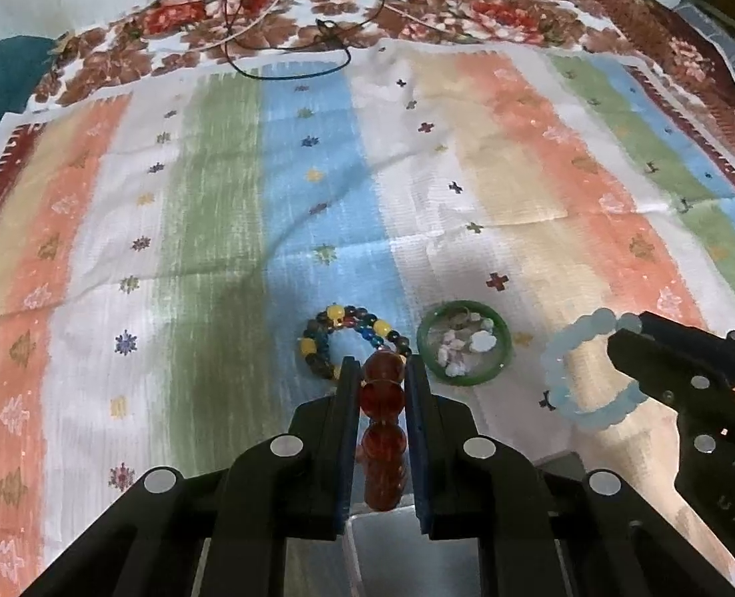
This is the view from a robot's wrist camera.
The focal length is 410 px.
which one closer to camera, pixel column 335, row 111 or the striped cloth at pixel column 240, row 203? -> The striped cloth at pixel column 240, row 203.
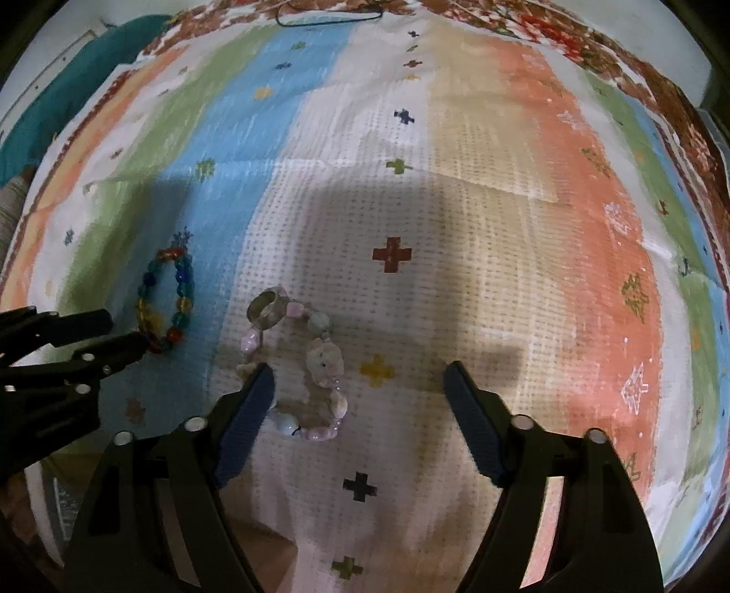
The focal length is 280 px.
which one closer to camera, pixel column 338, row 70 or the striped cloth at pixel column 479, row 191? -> The striped cloth at pixel column 479, row 191.
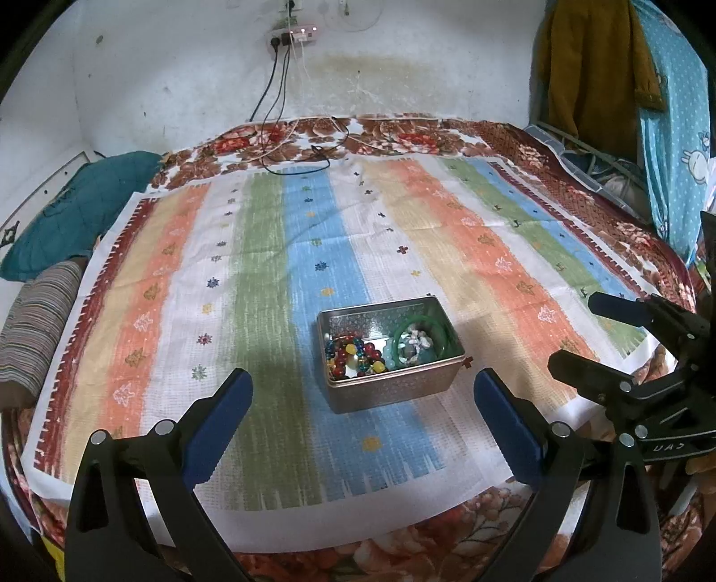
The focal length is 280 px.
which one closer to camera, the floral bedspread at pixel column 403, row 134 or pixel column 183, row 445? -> Pixel column 183, row 445.
